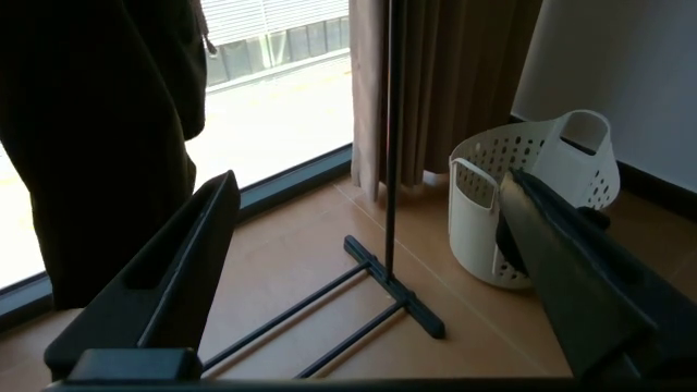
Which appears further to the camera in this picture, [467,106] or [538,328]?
[467,106]

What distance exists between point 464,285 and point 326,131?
770 mm

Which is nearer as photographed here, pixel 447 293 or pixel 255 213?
pixel 447 293

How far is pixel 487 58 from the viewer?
131.2cm

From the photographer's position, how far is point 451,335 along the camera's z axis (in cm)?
91.2

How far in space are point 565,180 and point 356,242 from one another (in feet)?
2.111

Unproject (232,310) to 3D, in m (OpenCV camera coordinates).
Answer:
(-0.312, 0.326, 1.012)

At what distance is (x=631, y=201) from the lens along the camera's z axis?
4.059ft

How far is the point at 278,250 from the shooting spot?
1170 millimetres

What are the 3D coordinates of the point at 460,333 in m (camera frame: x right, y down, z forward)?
(0.301, 0.355, 0.913)

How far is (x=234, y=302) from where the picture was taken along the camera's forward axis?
1034mm

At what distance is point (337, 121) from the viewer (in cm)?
142.5

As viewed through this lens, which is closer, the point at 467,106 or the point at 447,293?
the point at 447,293

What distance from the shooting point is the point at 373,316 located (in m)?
0.969

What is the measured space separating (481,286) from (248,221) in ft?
2.612

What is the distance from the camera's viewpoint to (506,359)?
2.807ft

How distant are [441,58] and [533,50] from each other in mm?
550

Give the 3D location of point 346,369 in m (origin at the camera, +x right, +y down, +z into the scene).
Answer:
(0.010, 0.421, 0.862)

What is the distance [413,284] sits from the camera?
103.6cm

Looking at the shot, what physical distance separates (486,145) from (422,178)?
0.305 metres

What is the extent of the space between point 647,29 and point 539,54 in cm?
34.5
